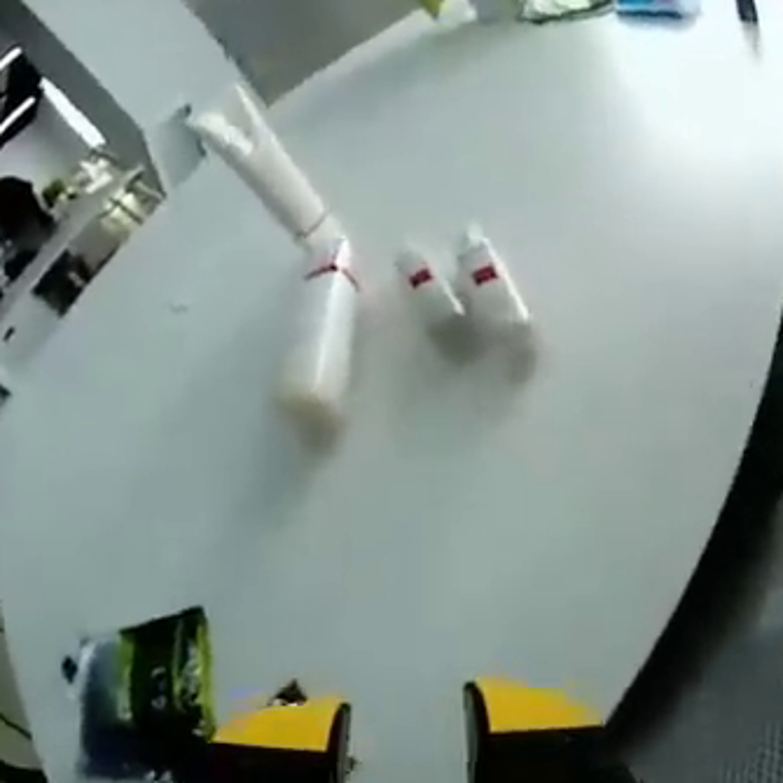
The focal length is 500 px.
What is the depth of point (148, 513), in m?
0.37
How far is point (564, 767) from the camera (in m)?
0.07
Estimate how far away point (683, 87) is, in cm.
33.8
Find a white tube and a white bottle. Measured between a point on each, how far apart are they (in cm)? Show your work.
White tube: at (241, 136), depth: about 32.8 cm
White bottle: at (319, 363), depth: about 30.6 cm
Offset across the image: about 21.6 cm
Depth offset = 32.8 - 30.6 = 2.2 cm
Straight-line distance = sqrt(offset across the image^2 + depth offset^2) = sqrt(21.6^2 + 2.2^2) = 21.7 cm
